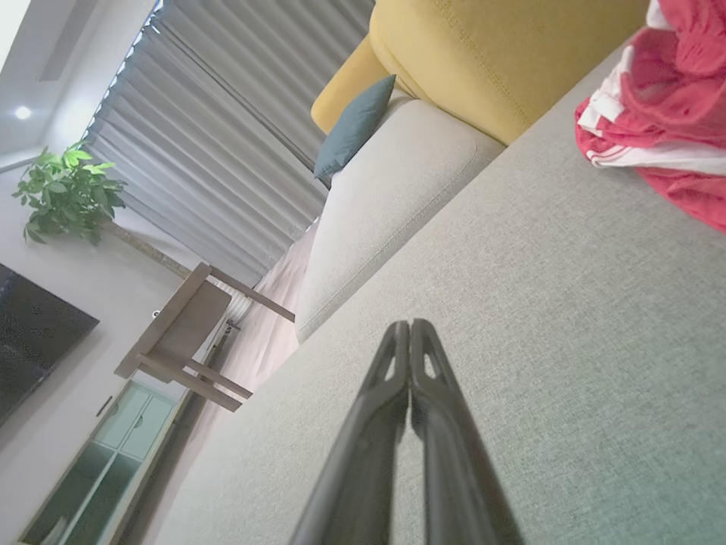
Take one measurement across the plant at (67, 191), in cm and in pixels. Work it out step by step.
Actual size ≈ 71.0 cm
Opposite edges: (67, 235), (69, 147)
Size in pixels = sqrt((69 - 67)^2 + (235 - 147)^2) = 88 px
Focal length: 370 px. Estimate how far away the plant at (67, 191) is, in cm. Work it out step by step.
Distance from the camera = focal length * actual size / size in pixels = 370 * 71.0 / 88 = 298.5 cm
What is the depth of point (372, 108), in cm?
165.1
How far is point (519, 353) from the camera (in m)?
0.22
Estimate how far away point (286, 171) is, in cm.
370.5
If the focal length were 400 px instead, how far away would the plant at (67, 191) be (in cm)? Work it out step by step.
Distance from the camera = focal length * actual size / size in pixels = 400 * 71.0 / 88 = 322.7 cm
